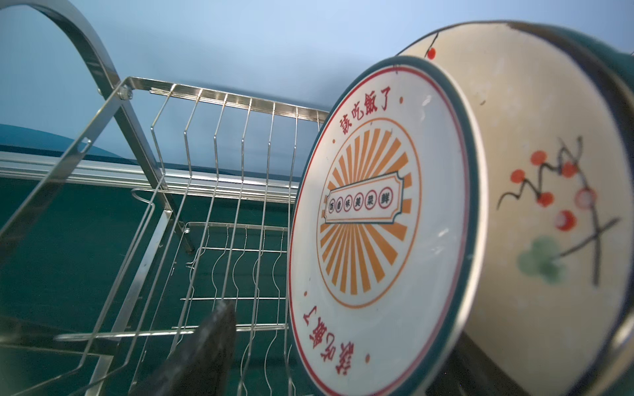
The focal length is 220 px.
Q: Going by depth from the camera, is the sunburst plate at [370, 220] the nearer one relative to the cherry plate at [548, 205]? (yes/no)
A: no
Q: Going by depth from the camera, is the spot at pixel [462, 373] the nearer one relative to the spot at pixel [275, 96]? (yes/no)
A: yes
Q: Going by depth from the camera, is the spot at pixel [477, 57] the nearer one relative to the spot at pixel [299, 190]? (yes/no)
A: yes
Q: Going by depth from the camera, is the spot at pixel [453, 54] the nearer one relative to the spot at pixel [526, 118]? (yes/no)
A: no
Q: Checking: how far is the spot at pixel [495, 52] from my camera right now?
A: about 8 cm
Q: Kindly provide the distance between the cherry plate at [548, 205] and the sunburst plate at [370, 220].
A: about 7 cm
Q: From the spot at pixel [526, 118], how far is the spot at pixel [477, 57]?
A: about 3 cm
